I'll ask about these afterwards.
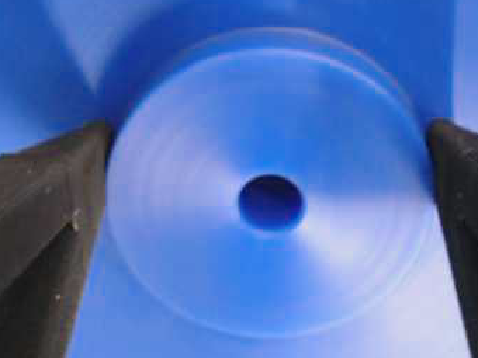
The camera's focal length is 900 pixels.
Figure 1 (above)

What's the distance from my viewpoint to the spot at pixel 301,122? 15.8 cm.
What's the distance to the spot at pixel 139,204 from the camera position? 16.6 cm.
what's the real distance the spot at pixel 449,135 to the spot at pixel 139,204 5.8 cm.
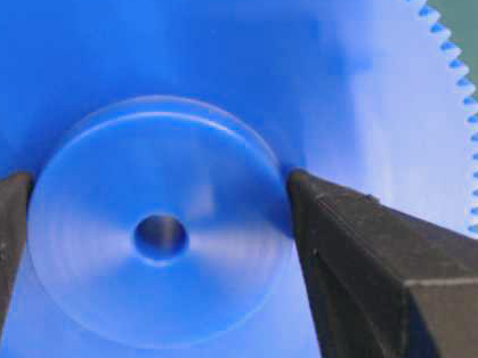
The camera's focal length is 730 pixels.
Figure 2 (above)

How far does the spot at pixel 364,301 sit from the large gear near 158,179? 6.0 cm.
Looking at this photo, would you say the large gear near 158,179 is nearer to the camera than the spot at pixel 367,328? No.
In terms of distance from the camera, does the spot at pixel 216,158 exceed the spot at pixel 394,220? Yes.
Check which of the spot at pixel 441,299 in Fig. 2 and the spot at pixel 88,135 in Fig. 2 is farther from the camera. The spot at pixel 88,135 in Fig. 2.
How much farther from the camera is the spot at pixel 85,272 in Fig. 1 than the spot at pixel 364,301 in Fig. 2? 4.3 cm.
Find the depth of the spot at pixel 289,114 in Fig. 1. 15.8 cm.
